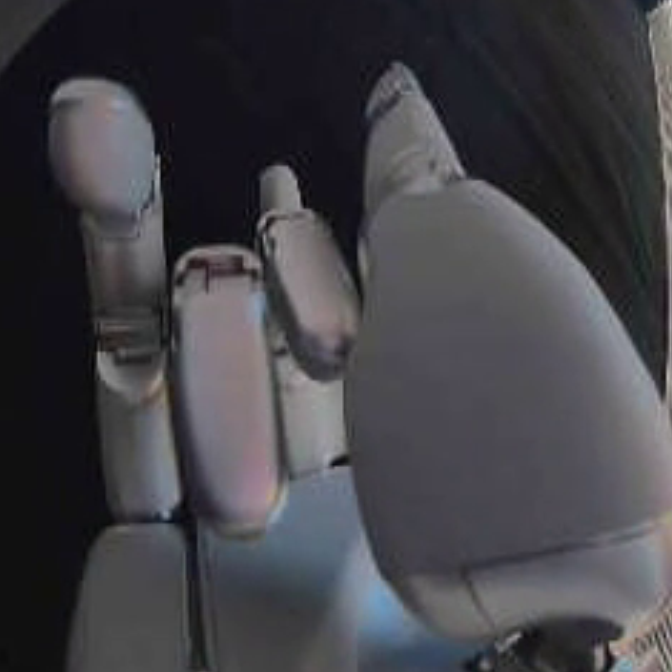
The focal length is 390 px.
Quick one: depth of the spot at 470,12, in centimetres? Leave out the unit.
86

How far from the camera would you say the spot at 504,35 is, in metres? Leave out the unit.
0.91

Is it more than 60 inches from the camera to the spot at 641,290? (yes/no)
no

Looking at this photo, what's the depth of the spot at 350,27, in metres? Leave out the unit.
0.73

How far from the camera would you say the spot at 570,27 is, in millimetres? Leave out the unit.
1060

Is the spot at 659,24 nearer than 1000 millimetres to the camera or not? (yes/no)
no

